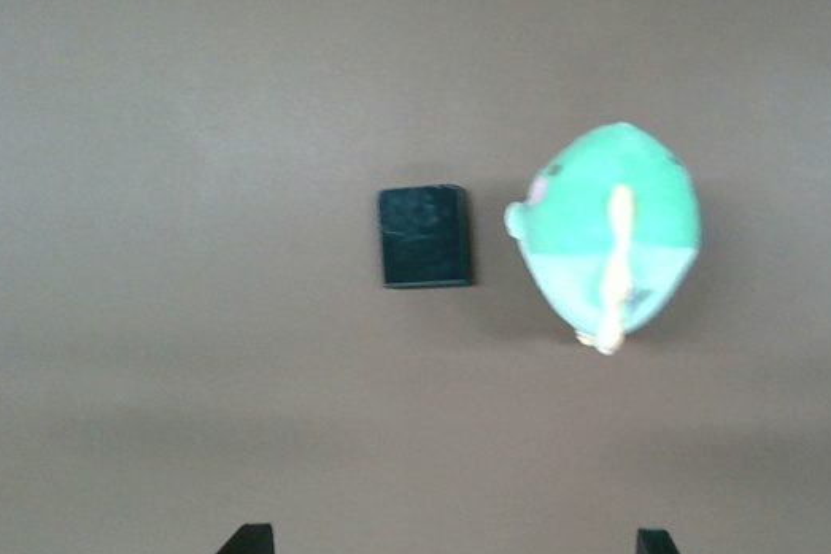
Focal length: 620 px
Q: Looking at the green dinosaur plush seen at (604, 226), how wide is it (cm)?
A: 11.0
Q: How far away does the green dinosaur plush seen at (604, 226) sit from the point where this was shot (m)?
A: 0.342
